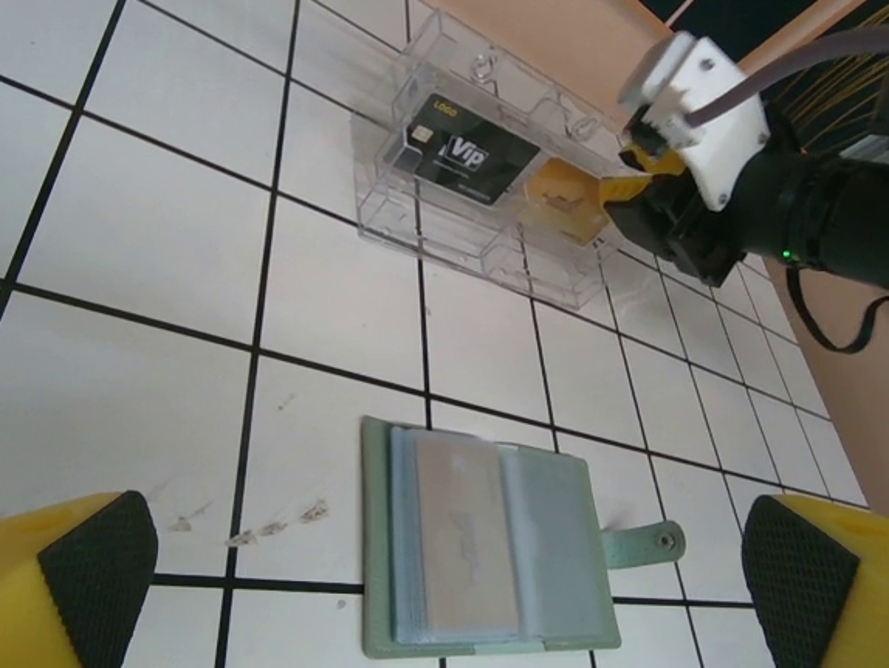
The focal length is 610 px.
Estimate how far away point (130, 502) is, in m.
0.09
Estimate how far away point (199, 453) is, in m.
0.24
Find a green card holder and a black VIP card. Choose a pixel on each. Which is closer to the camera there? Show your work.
Green card holder: at (567, 537), depth: about 34.0 cm
Black VIP card: at (459, 157), depth: about 38.2 cm
Compare the depths: 34.0 < 38.2
Closer to the camera: green card holder
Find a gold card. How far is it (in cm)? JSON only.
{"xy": [562, 200], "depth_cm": 42.9}
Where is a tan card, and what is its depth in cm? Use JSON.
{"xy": [466, 537], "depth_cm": 29.5}
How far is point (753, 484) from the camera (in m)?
0.52
